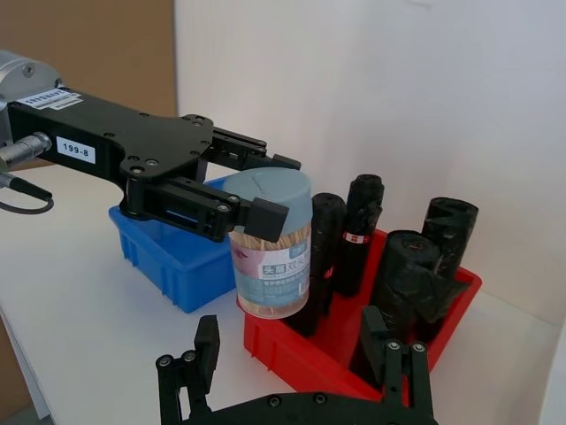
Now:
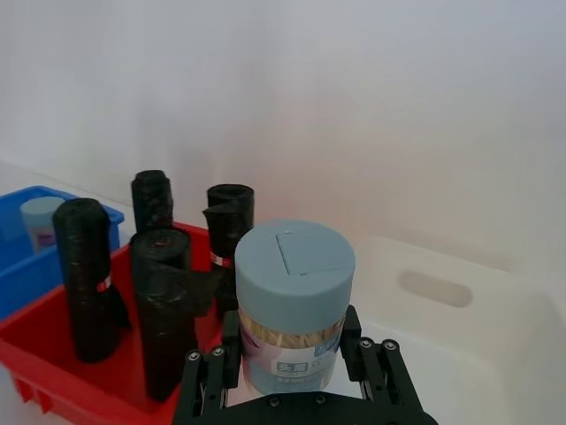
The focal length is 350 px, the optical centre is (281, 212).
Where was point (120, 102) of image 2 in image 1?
[318, 108]
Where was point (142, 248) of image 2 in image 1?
[399, 247]
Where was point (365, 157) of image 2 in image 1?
out of view
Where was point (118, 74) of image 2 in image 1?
[323, 83]
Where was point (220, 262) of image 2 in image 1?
hidden
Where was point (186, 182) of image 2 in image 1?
hidden
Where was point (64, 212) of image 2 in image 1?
[320, 204]
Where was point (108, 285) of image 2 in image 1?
[330, 275]
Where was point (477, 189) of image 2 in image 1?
out of view
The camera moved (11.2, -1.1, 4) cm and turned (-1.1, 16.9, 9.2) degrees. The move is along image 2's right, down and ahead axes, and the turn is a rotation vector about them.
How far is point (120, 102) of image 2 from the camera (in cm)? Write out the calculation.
Same point in image 1: (318, 108)
Lens distortion: small
With the camera's turn undone = (318, 108) rotated by (1.1, -16.9, -9.2) degrees = (196, 102)
Shift in x = 196 - 120 = 76 px
Pixels from centre = 196 - 281 = -85 px
Depth = (focal length · move right - pixels from centre · move ahead) / shift = (350 · 11.2 - (-85) · 4) / 76 = (3920 - (-340)) / 76 = 4260 / 76 = 56.1 cm
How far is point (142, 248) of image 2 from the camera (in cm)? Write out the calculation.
Same point in image 1: (399, 247)
Lens distortion: small
With the camera's turn undone = (399, 247) rotated by (1.1, -16.9, -9.2) degrees = (295, 228)
Shift in x = 295 - 142 = 153 px
Pixels from centre = 295 - 281 = 14 px
Depth = (focal length · move right - pixels from centre · move ahead) / shift = (350 · 11.2 - 14 · 4) / 153 = (3920 - 56) / 153 = 3864 / 153 = 25.3 cm
